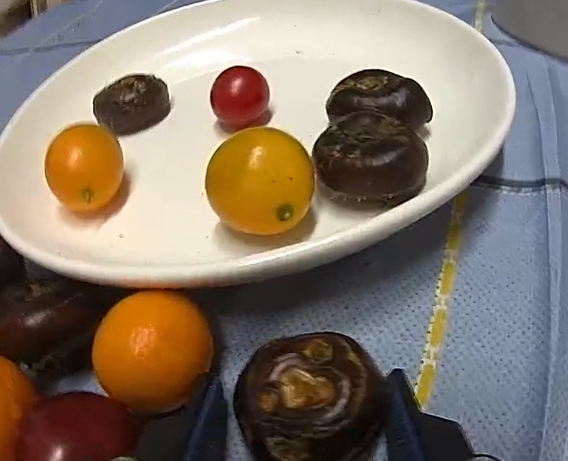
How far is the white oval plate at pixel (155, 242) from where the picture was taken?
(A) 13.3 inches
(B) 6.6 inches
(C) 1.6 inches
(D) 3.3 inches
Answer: (B)
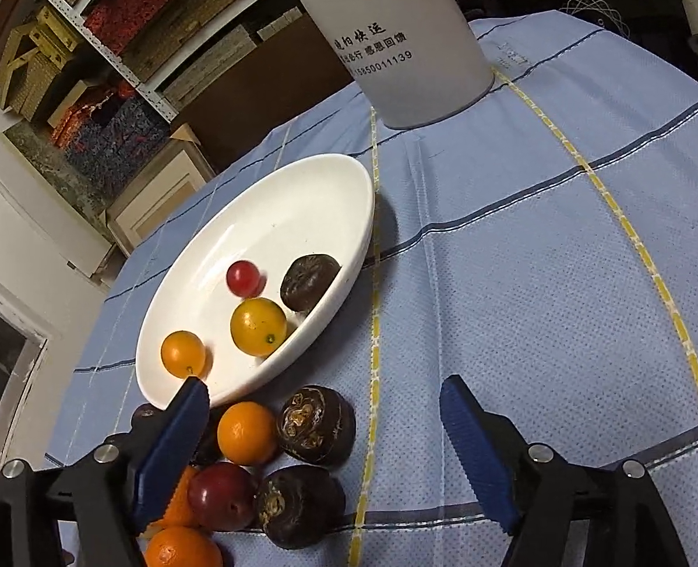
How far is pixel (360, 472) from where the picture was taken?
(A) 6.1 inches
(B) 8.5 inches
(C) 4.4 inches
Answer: (A)
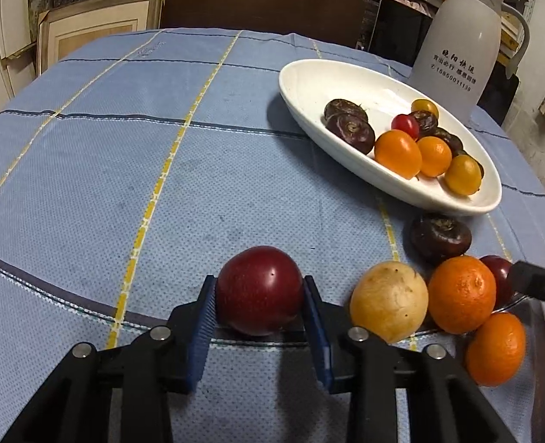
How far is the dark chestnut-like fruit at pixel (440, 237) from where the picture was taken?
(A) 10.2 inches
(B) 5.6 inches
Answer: (B)
